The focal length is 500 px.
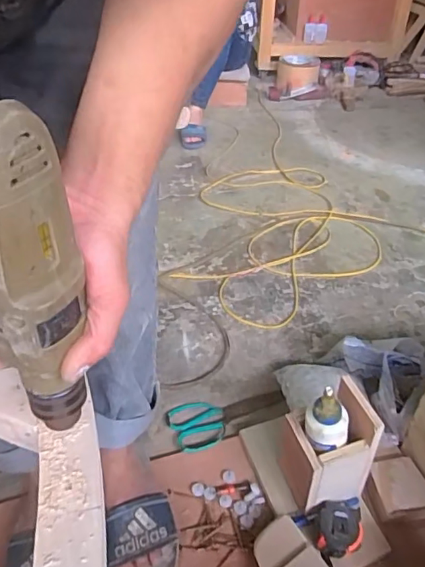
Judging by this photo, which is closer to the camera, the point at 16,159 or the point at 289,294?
the point at 16,159

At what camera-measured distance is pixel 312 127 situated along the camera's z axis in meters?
2.04

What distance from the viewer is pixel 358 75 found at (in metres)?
2.38

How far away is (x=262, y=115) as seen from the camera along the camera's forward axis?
211.1 centimetres

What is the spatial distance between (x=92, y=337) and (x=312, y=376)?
70.8 centimetres

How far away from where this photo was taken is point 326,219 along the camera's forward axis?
1.50 m

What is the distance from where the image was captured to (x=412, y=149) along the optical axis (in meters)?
1.94

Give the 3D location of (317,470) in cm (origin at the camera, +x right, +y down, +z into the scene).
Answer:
(14.8, 25.9, 71.9)

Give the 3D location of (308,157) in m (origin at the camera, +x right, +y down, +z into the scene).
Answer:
(0.367, -0.483, 1.845)

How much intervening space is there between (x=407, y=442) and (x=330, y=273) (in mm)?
545

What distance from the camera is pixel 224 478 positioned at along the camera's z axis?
0.86 metres

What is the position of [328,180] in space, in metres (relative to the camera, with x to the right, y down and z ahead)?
(0.408, -0.359, 1.695)

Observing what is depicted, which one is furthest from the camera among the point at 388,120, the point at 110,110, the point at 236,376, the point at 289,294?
the point at 388,120

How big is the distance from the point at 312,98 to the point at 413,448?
189.9 cm

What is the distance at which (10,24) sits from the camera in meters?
0.38

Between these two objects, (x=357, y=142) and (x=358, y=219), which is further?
(x=357, y=142)

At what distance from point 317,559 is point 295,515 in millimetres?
74

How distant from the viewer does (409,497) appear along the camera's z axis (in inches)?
31.92

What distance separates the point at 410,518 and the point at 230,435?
31.8cm

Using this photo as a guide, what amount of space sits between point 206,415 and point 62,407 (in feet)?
2.09

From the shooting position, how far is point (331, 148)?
6.318ft

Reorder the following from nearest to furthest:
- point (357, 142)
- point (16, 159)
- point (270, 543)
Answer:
point (16, 159) → point (270, 543) → point (357, 142)

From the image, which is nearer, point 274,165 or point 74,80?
point 74,80
